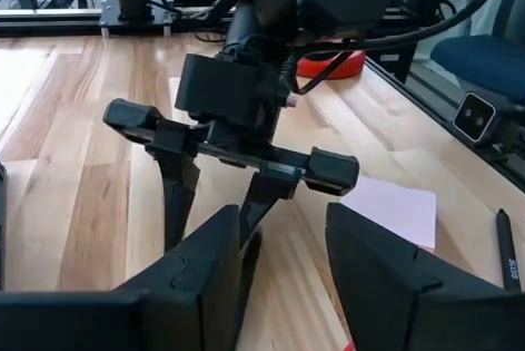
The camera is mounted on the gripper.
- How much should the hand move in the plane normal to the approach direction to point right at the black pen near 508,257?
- Right by 7.2 inches, down by 4.3 inches.
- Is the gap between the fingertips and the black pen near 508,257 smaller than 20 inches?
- Yes.
